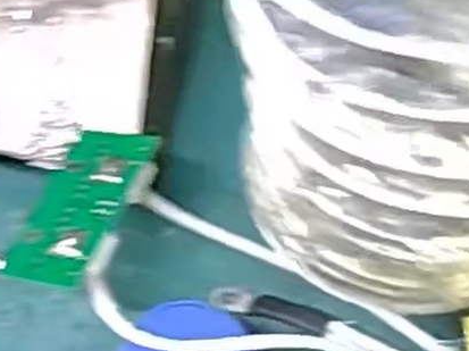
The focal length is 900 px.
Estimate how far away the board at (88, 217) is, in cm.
43.4
